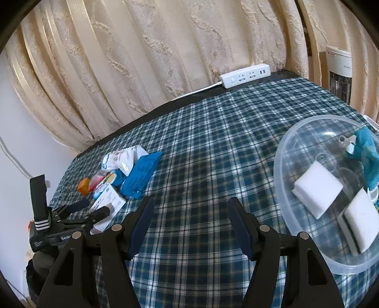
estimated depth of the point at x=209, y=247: 14.5cm
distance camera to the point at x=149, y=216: 10.0cm
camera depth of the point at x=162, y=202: 22.0cm
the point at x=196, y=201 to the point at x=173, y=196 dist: 4.3cm
